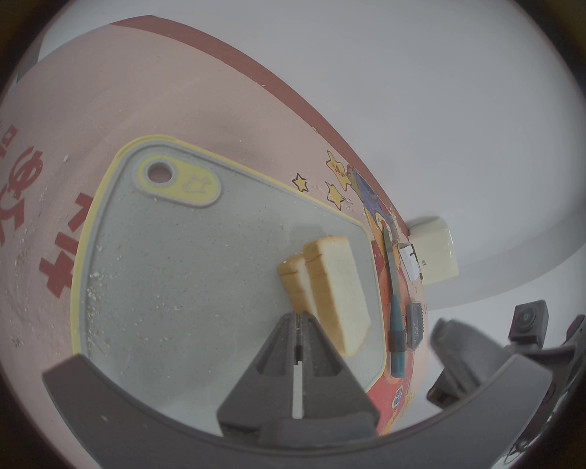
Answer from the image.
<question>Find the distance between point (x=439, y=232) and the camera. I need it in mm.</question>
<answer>441mm</answer>
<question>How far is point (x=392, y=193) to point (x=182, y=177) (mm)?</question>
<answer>538mm</answer>
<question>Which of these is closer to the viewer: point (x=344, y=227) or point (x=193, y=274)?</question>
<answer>point (x=193, y=274)</answer>
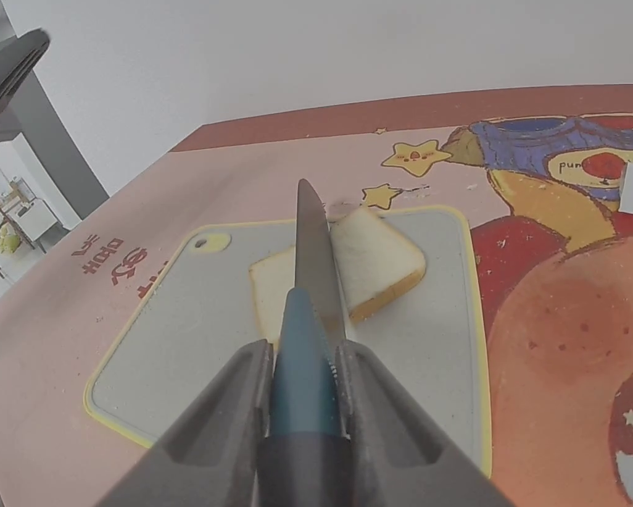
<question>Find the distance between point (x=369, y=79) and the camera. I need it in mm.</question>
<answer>403mm</answer>
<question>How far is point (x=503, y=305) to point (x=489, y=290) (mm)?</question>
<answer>13mm</answer>
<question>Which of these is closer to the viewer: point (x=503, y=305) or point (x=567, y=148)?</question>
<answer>point (x=503, y=305)</answer>
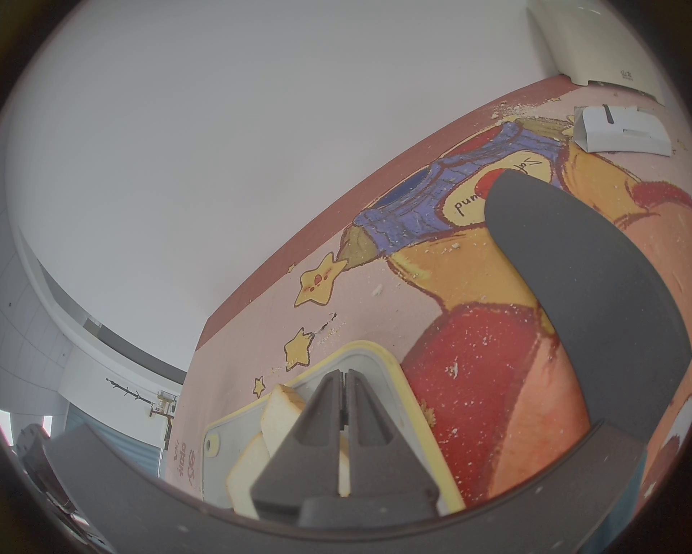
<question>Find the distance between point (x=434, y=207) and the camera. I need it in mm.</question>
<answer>130mm</answer>
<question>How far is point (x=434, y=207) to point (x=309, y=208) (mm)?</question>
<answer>208mm</answer>
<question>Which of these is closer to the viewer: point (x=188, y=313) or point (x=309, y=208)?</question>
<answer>point (x=309, y=208)</answer>
